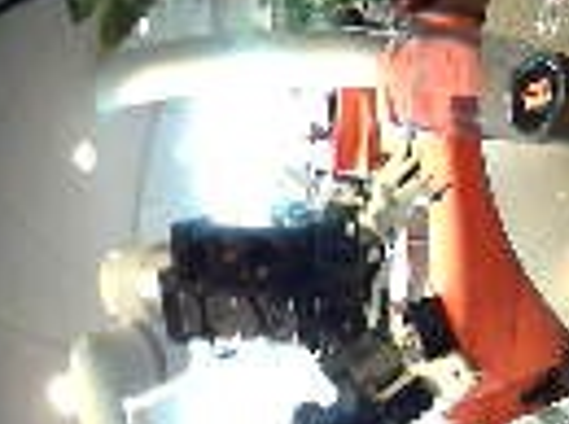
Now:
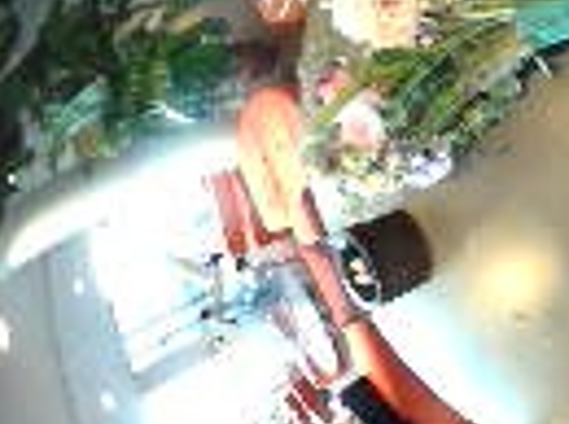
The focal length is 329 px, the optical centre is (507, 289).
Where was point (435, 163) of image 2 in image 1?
out of view
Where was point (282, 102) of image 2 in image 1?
[441, 24]
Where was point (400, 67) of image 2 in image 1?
out of view
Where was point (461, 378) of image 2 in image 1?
out of view
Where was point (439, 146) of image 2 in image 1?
out of view
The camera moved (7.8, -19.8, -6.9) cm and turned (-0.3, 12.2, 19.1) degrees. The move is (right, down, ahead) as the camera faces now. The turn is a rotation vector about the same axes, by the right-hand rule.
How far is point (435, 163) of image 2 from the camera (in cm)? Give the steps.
Match in image 1: out of view, so can't triangulate
Depth by eye ~ 30.6 cm
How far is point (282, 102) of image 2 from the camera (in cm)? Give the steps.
Match in image 1: (441, 24)
Lens distortion: too large to triangulate
Depth by eye ~ 126.8 cm
